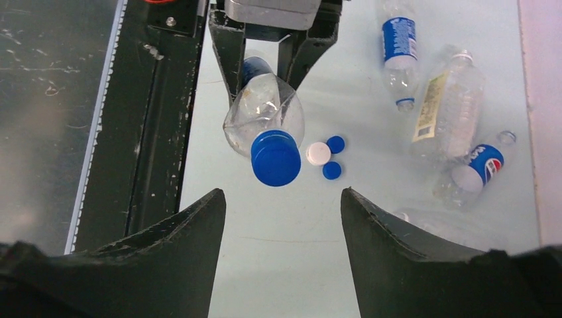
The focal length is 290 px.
Query: If the gripper were moved 5.6 cm forward, would its fingertips pass beyond the bottle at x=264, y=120? Reply YES or NO.
Result: NO.
Query: For avoiding the round blue plastic cap at x=336, y=142, which lateral direction is correct for the gripper?
Result: Left.
Query: Would the fingertips stop short of being level with the white cap at x=319, y=154 if the gripper moved 11 cm the way it points? Reply YES or NO.
Result: YES.
Query: From the camera's point of view, does the round blue plastic cap at x=336, y=142 need to move closer or farther to get to the bottle?
Result: Closer.
Query: Is my hand over to the right of the bottle? Reply YES or NO.
Result: YES.
Query: Which lateral direction increases the gripper's distance from the white cap at x=319, y=154?
Result: Left.
